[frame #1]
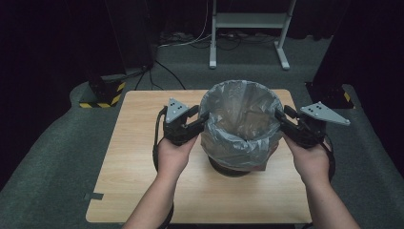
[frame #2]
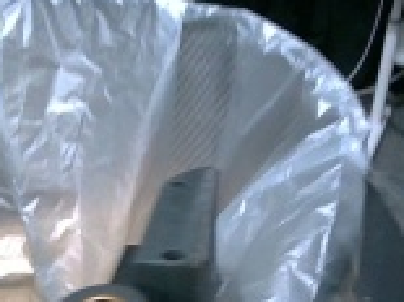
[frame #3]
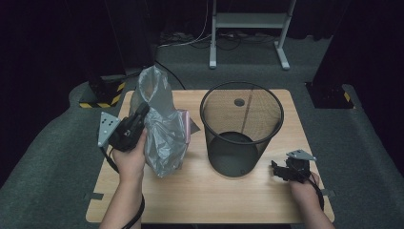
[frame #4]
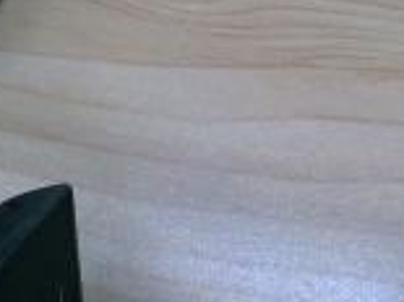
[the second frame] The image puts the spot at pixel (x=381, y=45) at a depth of 190.6 cm.
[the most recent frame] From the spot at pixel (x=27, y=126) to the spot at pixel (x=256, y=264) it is 5.9 cm.
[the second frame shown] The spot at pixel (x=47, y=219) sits 24.4 cm from the camera.
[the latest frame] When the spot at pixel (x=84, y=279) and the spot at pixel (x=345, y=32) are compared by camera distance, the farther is the spot at pixel (x=345, y=32).
